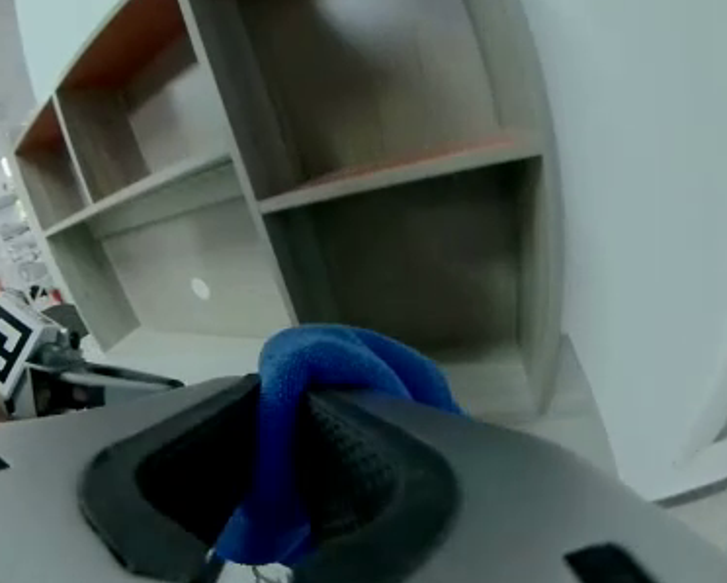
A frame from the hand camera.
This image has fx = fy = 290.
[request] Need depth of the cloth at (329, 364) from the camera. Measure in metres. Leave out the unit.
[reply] 0.103
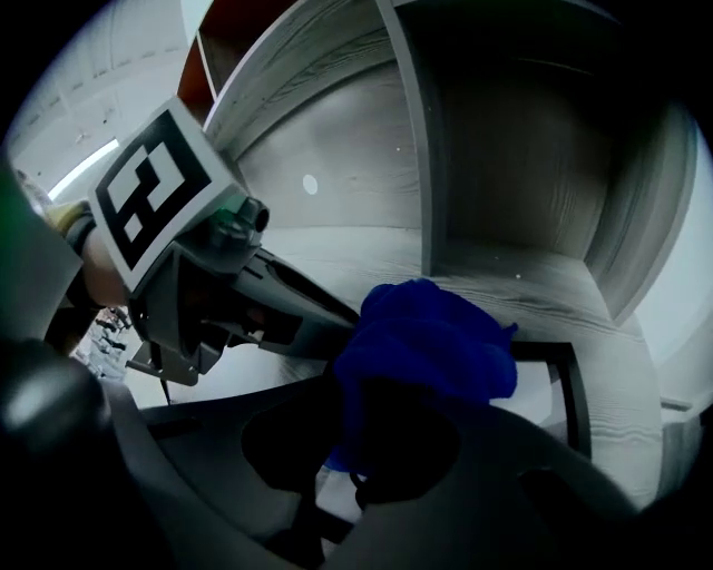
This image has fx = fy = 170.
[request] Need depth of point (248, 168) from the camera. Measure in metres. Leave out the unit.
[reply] 0.422
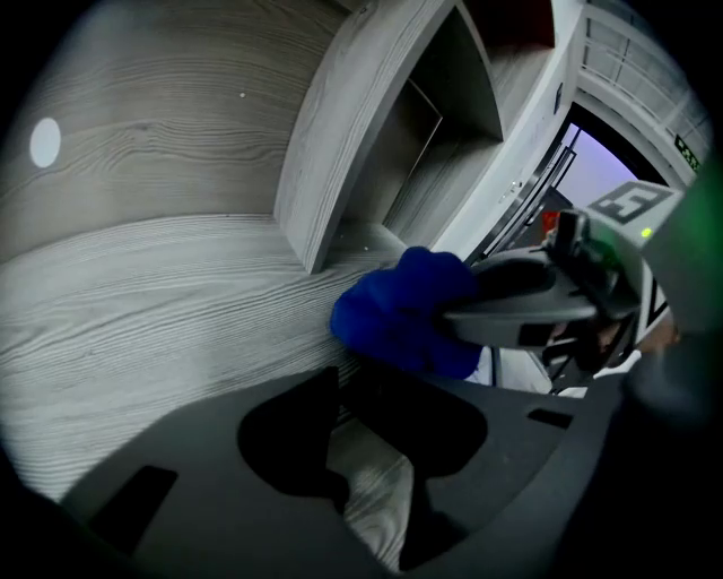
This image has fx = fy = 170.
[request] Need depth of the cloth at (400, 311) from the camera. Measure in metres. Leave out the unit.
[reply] 0.102
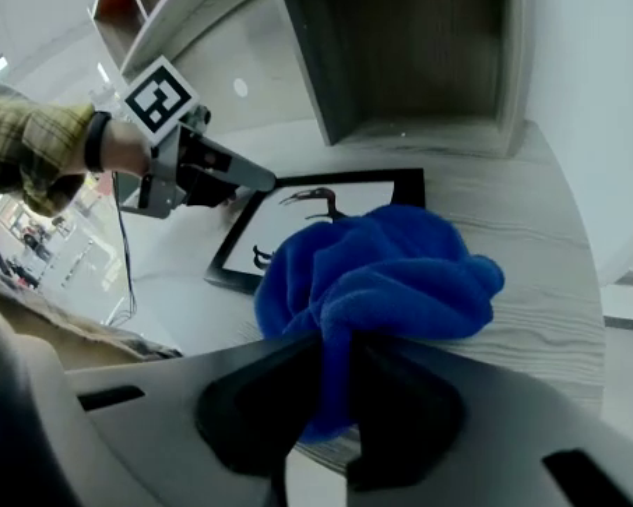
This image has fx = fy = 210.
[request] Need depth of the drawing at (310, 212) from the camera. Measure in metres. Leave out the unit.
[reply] 0.215
